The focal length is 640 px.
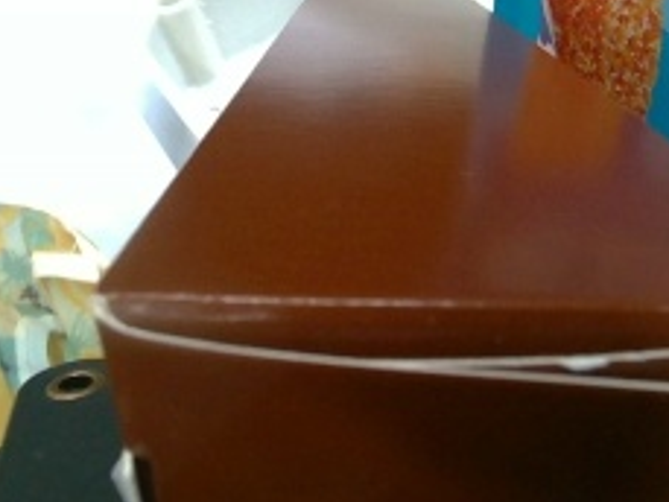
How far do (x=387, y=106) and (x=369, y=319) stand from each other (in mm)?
49

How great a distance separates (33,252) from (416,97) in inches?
4.92

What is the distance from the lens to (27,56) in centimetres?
30.1

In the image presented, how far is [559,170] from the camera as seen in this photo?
0.240 ft

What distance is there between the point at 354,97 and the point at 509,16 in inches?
5.64

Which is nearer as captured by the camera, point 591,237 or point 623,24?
point 591,237

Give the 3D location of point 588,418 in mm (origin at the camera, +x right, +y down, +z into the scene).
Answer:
(22, 15, 54)

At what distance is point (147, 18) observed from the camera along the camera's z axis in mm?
237

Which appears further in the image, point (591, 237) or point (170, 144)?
point (170, 144)

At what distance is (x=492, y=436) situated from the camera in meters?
0.06

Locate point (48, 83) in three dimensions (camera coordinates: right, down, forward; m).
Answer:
(-0.126, -0.074, 0.287)

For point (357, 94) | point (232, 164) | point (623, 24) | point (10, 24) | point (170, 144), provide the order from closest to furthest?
point (232, 164) < point (357, 94) < point (623, 24) < point (170, 144) < point (10, 24)

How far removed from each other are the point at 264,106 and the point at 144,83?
20.4 cm

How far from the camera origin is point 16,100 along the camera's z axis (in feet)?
0.93

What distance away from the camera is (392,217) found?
0.06 metres

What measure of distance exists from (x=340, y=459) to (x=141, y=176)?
0.21m

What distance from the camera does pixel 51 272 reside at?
169 mm

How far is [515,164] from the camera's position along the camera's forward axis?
7.4 centimetres

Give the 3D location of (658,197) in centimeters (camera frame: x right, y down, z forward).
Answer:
(3.6, -0.6, 6.8)

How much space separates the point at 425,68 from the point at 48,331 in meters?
0.12

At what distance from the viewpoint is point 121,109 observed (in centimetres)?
26.9

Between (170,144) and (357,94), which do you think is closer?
(357,94)

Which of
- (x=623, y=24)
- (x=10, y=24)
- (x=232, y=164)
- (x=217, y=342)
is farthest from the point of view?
(x=10, y=24)
